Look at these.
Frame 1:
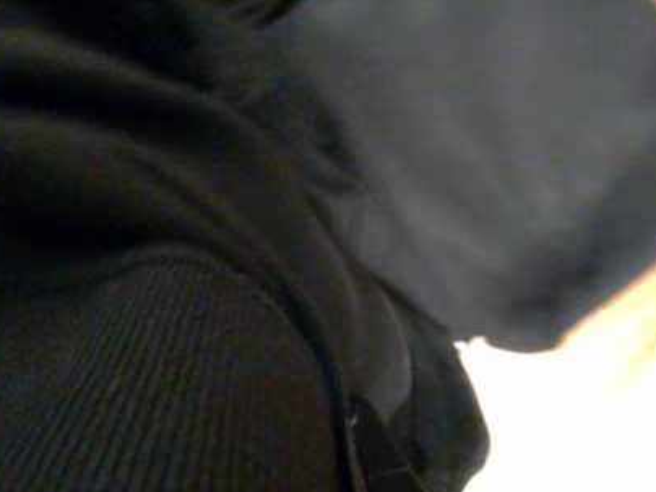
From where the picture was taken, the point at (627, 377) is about 223 millimeters away.
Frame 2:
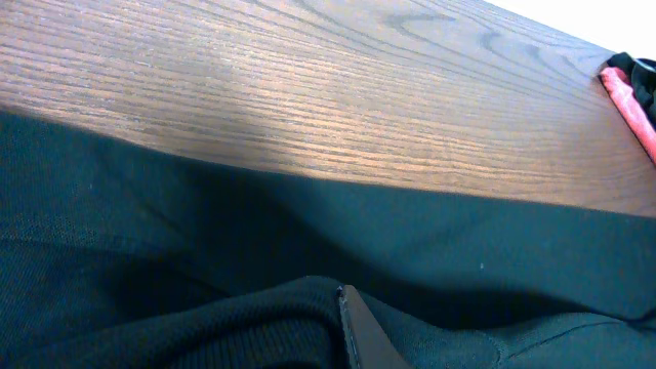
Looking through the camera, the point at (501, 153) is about 311 millimeters away.
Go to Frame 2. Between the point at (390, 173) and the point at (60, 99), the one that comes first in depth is the point at (60, 99).
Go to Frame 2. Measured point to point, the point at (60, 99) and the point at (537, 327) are 324 millimeters apart.
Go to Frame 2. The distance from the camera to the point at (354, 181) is 227 millimeters.
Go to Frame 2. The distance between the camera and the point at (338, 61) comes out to 274 millimeters.
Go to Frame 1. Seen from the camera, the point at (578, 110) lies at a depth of 213 millimeters.
